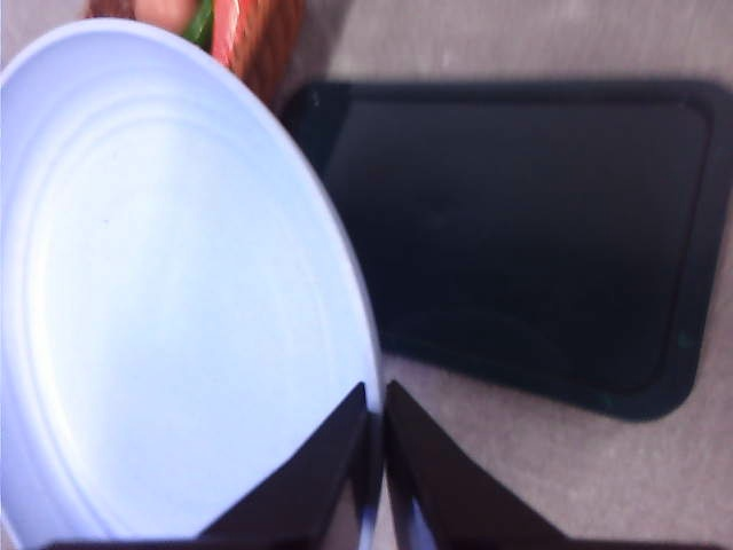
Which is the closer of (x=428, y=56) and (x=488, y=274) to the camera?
(x=488, y=274)

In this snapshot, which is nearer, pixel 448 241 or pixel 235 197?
pixel 235 197

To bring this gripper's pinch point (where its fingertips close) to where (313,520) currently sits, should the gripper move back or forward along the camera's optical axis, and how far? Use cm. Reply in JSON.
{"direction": "back", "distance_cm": 5.5}

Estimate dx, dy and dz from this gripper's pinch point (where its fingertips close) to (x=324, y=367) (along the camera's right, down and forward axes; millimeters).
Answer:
(-14, -5, 11)

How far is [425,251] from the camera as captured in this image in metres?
0.291

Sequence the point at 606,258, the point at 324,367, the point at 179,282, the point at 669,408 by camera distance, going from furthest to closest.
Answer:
the point at 606,258 → the point at 669,408 → the point at 179,282 → the point at 324,367

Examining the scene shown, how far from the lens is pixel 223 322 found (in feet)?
0.495

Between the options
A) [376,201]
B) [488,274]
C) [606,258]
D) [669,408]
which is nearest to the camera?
[669,408]

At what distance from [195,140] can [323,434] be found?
90mm

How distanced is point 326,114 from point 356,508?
0.300 meters

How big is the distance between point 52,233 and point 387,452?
0.486 feet

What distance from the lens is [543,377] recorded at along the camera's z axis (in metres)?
0.244

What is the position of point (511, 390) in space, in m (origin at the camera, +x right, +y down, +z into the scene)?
(0.067, 0.057, 0.254)

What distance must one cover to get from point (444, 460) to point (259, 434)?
0.271 ft

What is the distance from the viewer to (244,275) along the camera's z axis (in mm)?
144

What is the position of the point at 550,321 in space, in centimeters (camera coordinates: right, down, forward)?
(8.5, 2.3, 25.1)

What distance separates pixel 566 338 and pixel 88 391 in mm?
203

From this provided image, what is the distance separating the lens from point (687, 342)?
22.2 cm

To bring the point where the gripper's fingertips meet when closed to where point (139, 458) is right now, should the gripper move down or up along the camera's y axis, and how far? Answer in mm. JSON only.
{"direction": "down", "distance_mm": 36}

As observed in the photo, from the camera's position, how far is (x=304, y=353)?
13.7 centimetres

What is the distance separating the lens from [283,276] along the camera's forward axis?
137 mm

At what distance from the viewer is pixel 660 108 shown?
253mm

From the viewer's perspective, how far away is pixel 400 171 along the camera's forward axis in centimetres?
31.3

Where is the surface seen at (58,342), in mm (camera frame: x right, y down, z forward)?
(-117, 25, 192)

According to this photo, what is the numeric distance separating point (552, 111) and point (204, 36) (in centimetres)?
26.5

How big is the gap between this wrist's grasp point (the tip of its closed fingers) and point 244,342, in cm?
4.7

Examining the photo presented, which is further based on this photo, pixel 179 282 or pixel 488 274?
pixel 488 274
